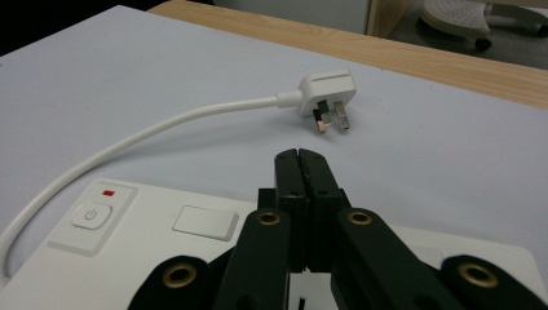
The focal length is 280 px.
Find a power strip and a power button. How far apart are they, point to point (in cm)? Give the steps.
Power strip: pixel (132, 224), depth ≈ 13.4 cm
Power button: pixel (92, 215), depth ≈ 13.8 cm
Gap across the image ≈ 2.2 cm
Depth gap = 13.8 - 13.4 = 0.4 cm
Straight-line distance = sqrt(gap across the image^2 + depth gap^2) = sqrt(2.2^2 + 0.4^2) = 2.2 cm
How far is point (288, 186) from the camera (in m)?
0.085
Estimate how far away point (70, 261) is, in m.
0.124
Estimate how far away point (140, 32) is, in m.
0.348
